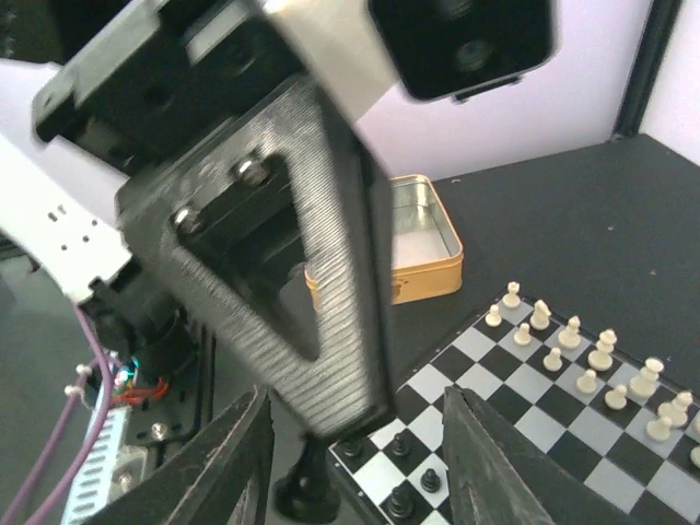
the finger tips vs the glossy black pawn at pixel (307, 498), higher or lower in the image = Higher
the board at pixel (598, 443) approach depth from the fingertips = 17.9 centimeters
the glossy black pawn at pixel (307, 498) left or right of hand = Left
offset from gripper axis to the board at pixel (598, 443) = Right by 20.1 centimeters and down by 21.1 centimeters
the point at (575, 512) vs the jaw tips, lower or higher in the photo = Lower
